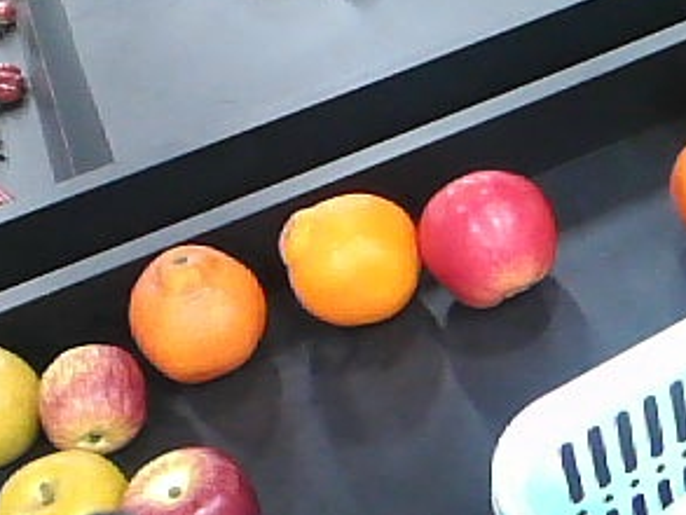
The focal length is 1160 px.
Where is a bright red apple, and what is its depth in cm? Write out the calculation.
Pixel: (488, 228)
Edge pixels: (426, 268), (548, 203)
Apparent size = sqrt((548 - 426)**2 + (268 - 203)**2) = 138 px
Physical size ~ 9.3 cm
Depth = focal length * physical size / apparent size = 1160 * 9.3 / 138 = 78.2 cm
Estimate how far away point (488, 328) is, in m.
0.801
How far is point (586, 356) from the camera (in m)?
0.764
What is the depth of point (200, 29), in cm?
117.4
